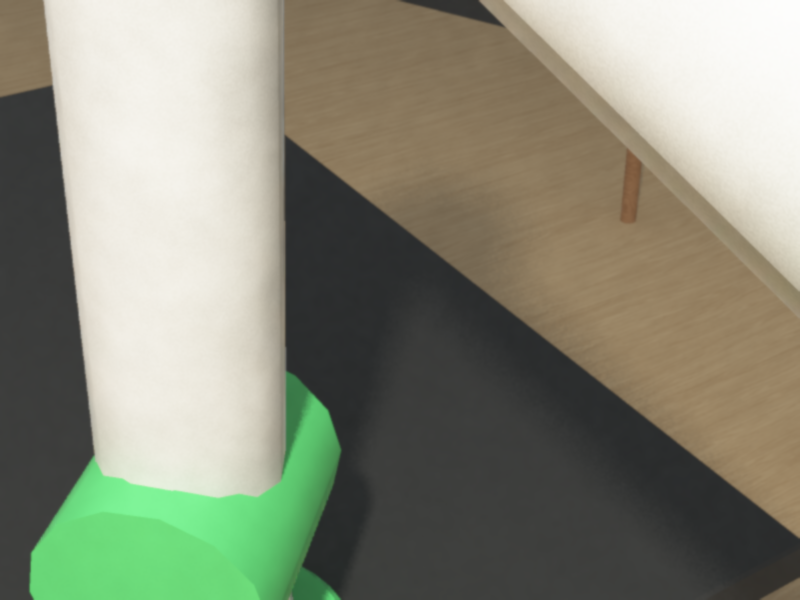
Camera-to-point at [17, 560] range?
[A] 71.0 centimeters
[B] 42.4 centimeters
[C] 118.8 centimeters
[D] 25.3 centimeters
[A]
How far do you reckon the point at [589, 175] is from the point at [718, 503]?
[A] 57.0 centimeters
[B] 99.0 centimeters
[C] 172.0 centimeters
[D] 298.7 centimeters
[C]
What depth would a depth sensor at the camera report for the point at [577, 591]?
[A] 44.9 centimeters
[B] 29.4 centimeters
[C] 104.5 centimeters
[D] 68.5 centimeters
[D]
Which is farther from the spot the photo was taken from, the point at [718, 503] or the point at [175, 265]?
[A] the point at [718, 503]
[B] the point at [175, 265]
[A]
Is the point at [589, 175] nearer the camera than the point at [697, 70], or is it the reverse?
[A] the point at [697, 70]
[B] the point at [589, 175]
[A]
